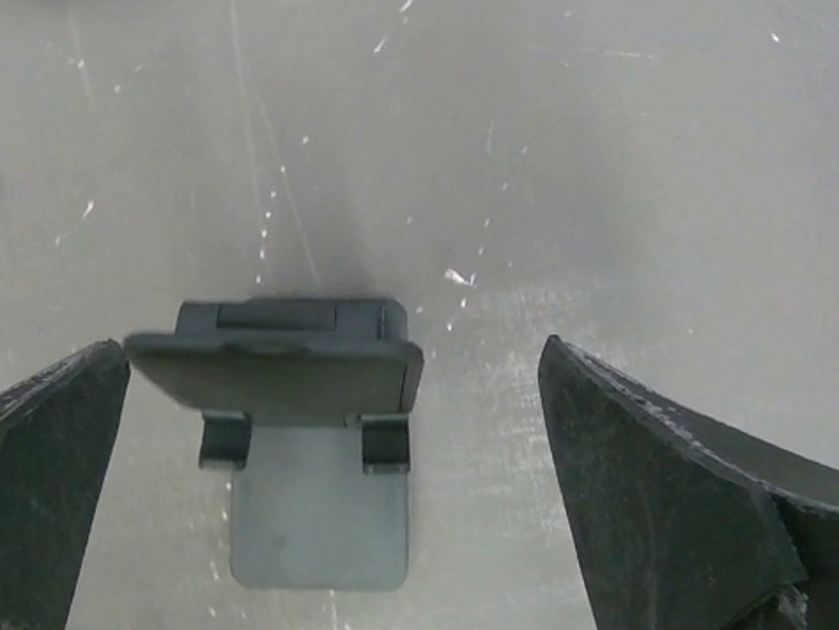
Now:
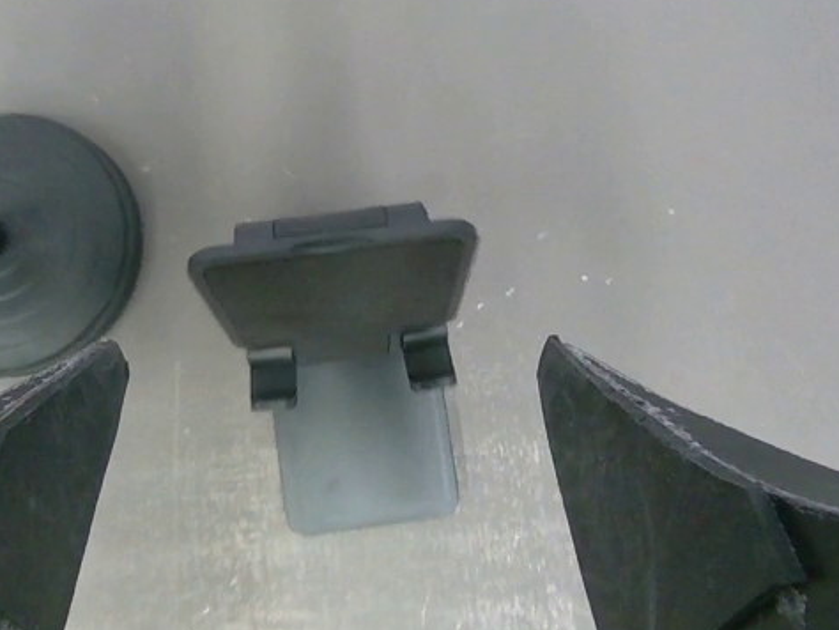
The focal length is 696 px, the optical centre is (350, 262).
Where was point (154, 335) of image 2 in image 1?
out of view
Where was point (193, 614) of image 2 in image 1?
[272, 174]
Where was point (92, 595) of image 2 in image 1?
[174, 171]
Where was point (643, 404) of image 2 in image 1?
on the gripper
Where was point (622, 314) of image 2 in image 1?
out of view
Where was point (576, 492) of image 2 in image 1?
on the gripper
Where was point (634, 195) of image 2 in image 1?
out of view
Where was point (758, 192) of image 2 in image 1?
out of view
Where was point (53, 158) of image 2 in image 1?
out of view
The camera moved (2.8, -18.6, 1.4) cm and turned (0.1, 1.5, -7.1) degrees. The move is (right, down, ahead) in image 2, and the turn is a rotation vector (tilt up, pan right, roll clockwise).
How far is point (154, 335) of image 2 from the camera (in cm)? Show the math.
In image 1: out of view, so can't triangulate
Depth by eye ≈ 29.6 cm
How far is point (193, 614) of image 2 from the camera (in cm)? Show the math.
In image 1: (272, 174)
Lens distortion: small
Without the rotation = (272, 174) rotated by (-0.1, -1.5, 7.1) degrees = (265, 165)
Disparity in y = 165 - 614 = -449 px
Pixels from centre = 165 - 262 = -97 px
Depth = (focal length × move down - pixels from centre × move ahead) / disparity = (696 × (-18.6) - (-97) × 1.4) / (-449) = (-12945.6 - (-135.8)) / (-449) = -12809.8 / (-449) = 28.5 cm
